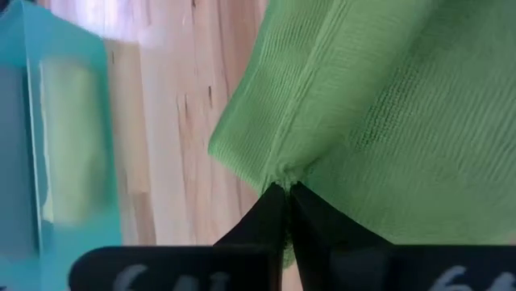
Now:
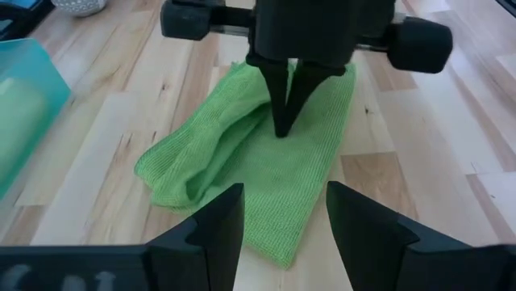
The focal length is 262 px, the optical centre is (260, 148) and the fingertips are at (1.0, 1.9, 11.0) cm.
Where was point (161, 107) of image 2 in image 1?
[203, 45]
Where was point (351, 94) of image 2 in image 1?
out of view
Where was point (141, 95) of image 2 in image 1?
[172, 26]
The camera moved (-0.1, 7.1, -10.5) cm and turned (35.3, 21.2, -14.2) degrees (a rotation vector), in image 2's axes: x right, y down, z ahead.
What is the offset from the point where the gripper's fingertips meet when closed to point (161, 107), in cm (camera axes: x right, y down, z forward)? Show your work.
Same point in image 1: (203, 45)
Lens distortion: small
Without the rotation = (203, 45) rotated by (-35.3, -21.2, 14.2) degrees = (103, 185)
Disparity in y = 185 − 107 = 78 px
Pixels from centre = 185 − 148 = 37 px
Depth = (focal length × move down − pixels from centre × move ahead) ÷ disparity = (262 × 7.1 − 37 × (-10.5)) ÷ 78 = (1860.2 − (-388.5)) ÷ 78 = 2248.7 ÷ 78 = 28.8 cm
Right of the camera = (x − centre x) × depth ÷ focal length = (161 − 260) × 28.8 ÷ 262 = -10.9 cm
Down from the camera = (y − centre y) × depth ÷ focal length = (107 − 148) × 28.8 ÷ 262 = -4.5 cm
Offset = (right, down, depth) − fingertips = (-10.9, -4.5, 28.8) − (1.0, 1.9, 11.0) = (-11.9, -6.4, 17.8) cm
Between the fingers? no
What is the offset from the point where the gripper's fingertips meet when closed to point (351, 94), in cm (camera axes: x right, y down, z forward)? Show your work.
Same point in image 1: out of view, so can't triangulate
Estimated depth ≈ 25.2 cm
Right of the camera = (x − centre x) × depth ÷ focal length = (351 − 260) × 25.2 ÷ 262 = 8.8 cm
Down from the camera = (y − centre y) × depth ÷ focal length = (94 − 148) × 25.2 ÷ 262 = -5.2 cm
Offset = (right, down, depth) − fingertips = (8.8, -5.2, 25.2) − (1.0, 1.9, 11.0) = (7.8, -7.1, 14.2) cm
Between the fingers? no
